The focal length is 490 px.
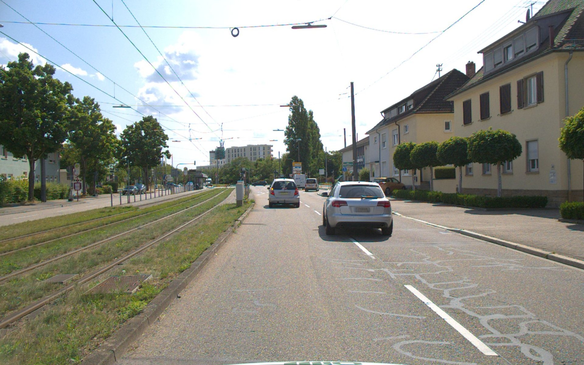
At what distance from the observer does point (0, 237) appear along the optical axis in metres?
15.0

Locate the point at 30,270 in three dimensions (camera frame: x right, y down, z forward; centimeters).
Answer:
(-489, 160, 904)

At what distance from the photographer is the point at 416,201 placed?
28.8 meters

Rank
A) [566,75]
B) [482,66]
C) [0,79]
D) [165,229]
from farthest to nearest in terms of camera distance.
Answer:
1. [0,79]
2. [482,66]
3. [566,75]
4. [165,229]

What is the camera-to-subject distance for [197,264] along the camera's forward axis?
8.35 m

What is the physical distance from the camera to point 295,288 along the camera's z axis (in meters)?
7.04

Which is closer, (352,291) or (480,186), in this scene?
(352,291)

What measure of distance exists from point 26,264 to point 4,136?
37.7 metres

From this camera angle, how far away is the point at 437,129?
4260cm

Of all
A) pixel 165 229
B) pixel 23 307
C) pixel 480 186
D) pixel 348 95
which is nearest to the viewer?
pixel 23 307

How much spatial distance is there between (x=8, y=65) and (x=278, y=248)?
39509mm

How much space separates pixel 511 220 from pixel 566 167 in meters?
7.67

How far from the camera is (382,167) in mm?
54221

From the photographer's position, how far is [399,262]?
9.26 meters

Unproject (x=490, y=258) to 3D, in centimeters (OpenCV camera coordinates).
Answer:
(381, 148, 965)

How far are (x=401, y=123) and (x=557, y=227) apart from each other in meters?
33.5

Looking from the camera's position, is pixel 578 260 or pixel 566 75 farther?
pixel 566 75

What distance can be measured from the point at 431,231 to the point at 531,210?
773cm

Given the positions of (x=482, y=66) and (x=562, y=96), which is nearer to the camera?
(x=562, y=96)

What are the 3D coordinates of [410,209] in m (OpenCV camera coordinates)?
(5.31, 1.32, 22.90)

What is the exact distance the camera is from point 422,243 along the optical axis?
11961 millimetres

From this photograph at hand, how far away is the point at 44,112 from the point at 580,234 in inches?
1604

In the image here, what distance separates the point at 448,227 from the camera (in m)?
15.7
